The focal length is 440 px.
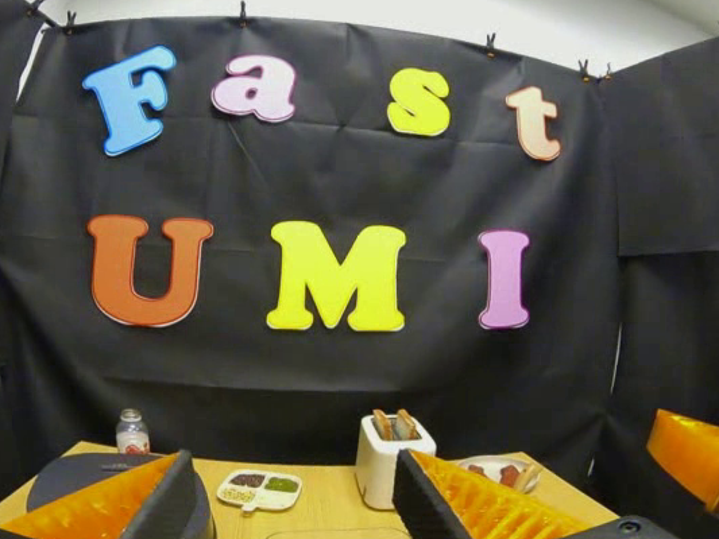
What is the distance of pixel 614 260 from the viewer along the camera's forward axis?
43.01 inches

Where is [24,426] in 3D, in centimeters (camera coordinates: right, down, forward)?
(-84.8, 46.7, 79.1)

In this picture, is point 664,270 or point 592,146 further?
point 592,146

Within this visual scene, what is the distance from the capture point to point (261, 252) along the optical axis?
1022mm

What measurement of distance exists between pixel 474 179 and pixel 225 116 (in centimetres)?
68.5

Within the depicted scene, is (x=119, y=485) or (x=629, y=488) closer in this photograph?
(x=119, y=485)

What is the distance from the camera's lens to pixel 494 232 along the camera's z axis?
109.6 cm

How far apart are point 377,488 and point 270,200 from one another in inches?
30.58

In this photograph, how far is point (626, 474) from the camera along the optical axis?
93.5 cm

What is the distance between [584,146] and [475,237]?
1.671ft

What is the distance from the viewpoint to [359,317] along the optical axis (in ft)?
3.451

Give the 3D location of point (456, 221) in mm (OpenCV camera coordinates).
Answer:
(256, -141, 1103)

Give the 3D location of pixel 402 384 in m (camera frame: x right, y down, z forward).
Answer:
(0.111, 0.322, 1.029)

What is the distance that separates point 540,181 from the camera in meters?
1.128

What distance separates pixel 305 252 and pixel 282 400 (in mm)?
415

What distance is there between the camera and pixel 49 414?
822 mm

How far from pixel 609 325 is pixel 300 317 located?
2.798ft

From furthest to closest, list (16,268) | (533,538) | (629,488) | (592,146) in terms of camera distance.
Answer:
1. (592,146)
2. (629,488)
3. (16,268)
4. (533,538)

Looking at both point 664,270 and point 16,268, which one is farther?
point 664,270

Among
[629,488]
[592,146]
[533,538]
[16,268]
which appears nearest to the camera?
[533,538]

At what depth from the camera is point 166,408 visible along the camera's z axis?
2.969ft

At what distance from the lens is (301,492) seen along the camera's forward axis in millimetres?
743

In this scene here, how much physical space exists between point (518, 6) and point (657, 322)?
1330 millimetres
